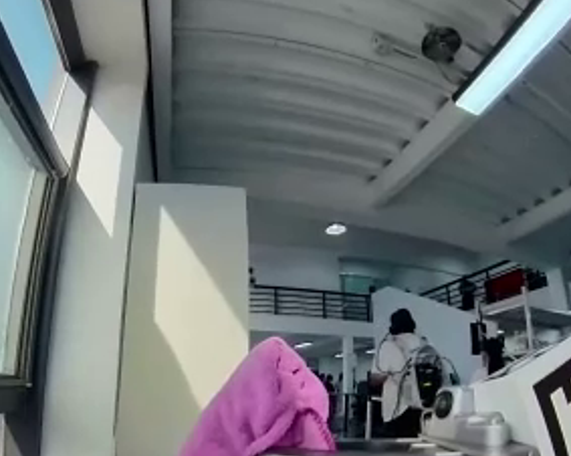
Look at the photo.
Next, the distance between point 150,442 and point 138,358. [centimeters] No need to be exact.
27 cm.
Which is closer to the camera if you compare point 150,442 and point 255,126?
Point 150,442.
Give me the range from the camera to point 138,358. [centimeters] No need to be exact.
78 cm.
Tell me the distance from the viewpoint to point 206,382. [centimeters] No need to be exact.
81 cm.
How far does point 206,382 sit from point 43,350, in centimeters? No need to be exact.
53 cm.
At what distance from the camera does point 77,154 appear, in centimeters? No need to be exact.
106 cm.
